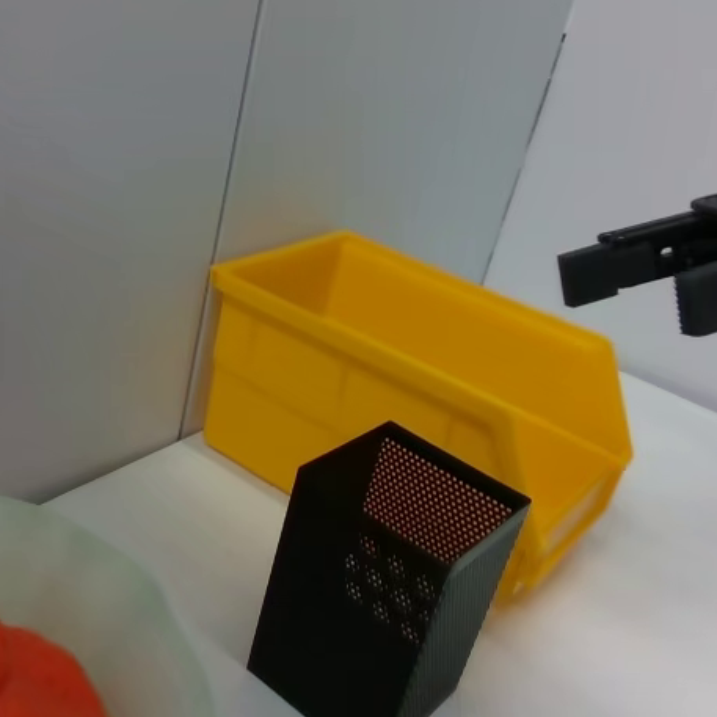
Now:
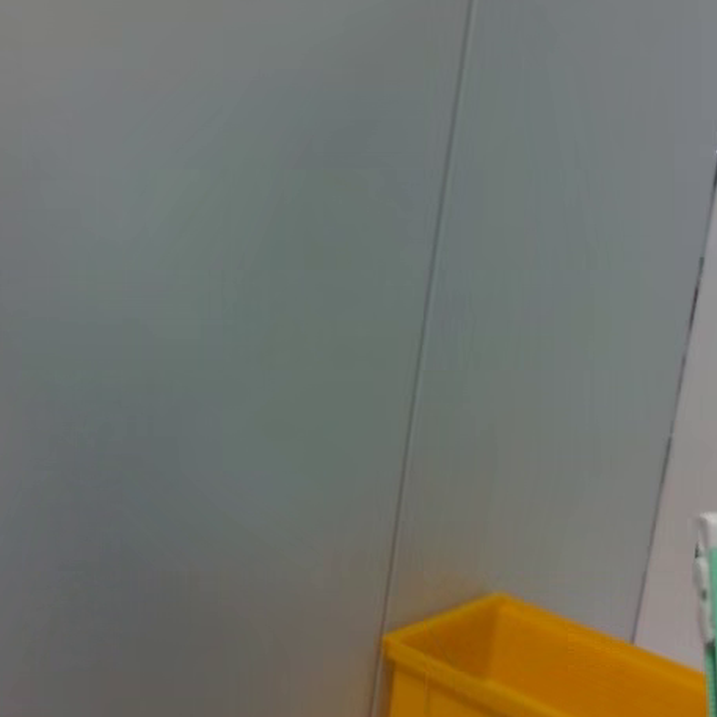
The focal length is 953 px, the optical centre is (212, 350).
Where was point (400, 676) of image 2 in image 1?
[226, 307]
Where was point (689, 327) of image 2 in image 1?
out of view
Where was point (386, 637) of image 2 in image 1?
[215, 268]
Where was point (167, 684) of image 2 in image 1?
out of view
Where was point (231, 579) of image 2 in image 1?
[25, 190]
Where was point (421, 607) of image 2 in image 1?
[256, 240]
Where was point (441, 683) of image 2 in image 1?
[265, 312]
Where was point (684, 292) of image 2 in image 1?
out of view
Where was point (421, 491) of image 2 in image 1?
[263, 109]
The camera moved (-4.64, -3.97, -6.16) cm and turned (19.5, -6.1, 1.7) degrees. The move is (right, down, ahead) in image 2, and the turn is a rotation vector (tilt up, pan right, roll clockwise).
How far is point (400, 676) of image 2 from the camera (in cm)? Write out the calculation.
Same point in image 1: (226, 307)
Lens distortion: small
Without the rotation = (226, 307) rotated by (-19.5, 6.1, -1.7) degrees = (336, 639)
Disparity in x = 336 − 400 = -64 px
Pixels from centre = 336 − 212 = 124 px
Depth = (focal length × move right − pixels from centre × move ahead) / disparity = (953 × (-4.64) − 124 × (-6.16)) / (-64) = (-4421.92 − (-763.84)) / (-64) = -3658.08 / (-64) = 57.2 cm
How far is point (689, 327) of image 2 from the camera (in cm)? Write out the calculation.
Same point in image 1: out of view, so can't triangulate
Depth ≈ 84.1 cm
